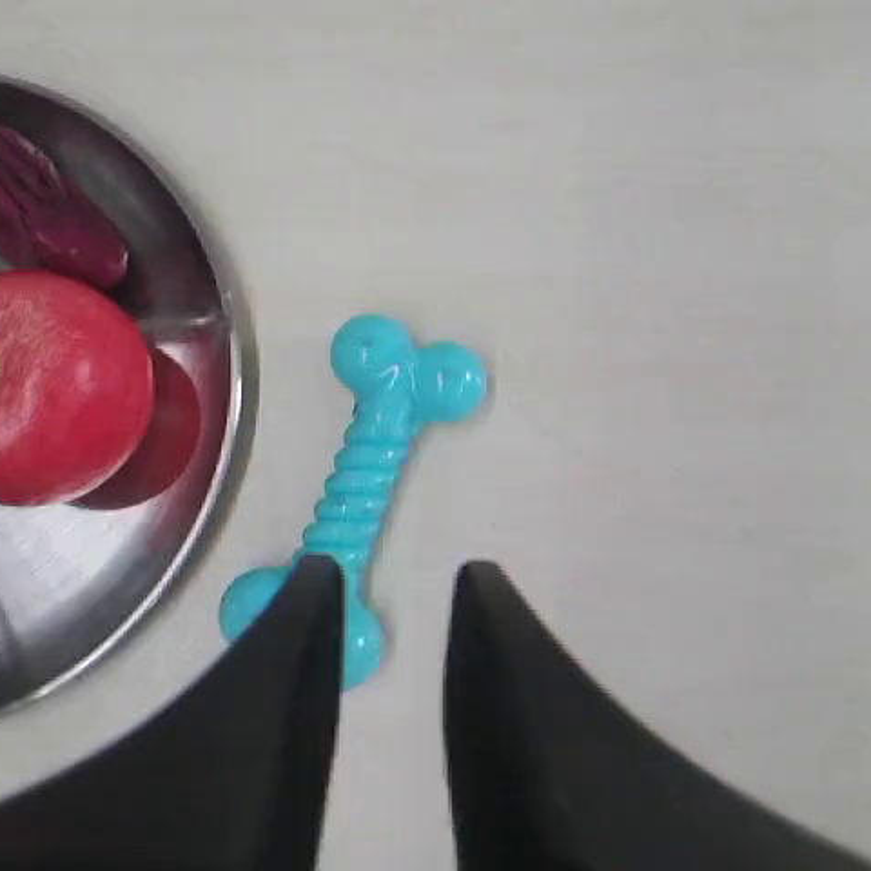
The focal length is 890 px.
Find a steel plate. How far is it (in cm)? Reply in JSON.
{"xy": [146, 565], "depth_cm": 33.8}
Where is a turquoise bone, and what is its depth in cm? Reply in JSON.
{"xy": [358, 472], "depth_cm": 33.1}
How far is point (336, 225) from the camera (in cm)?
36.4
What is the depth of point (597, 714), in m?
0.080
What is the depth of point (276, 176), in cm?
36.9
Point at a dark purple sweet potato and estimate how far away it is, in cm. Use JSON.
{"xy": [4, 173], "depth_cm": 34.2}
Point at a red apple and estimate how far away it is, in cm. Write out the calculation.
Location: (26, 385)
Endpoints: (24, 271), (24, 505)
Size in the image = 505 - 271 = 234 px
True size ≈ 7.8 cm
Depth = focal length * true size / size in the image = 890 * 7.8 / 234 = 29.7 cm
